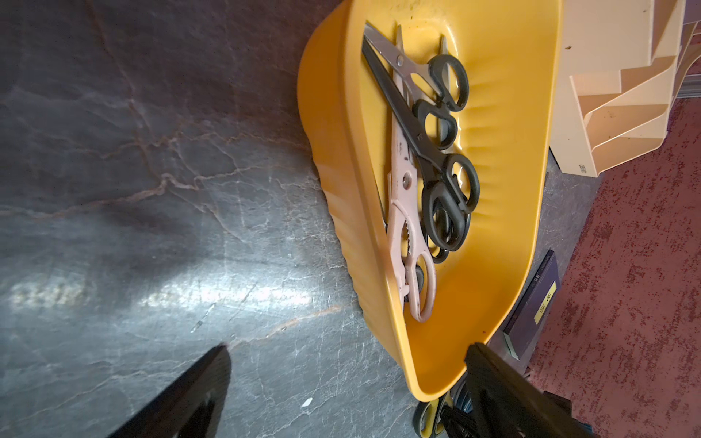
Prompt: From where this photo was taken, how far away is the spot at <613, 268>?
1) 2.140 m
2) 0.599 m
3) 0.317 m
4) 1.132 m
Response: 2) 0.599 m

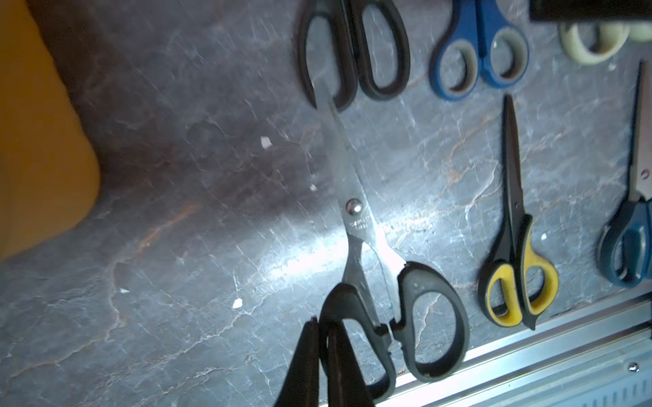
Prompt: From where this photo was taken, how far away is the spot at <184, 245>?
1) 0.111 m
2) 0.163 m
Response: 2) 0.163 m

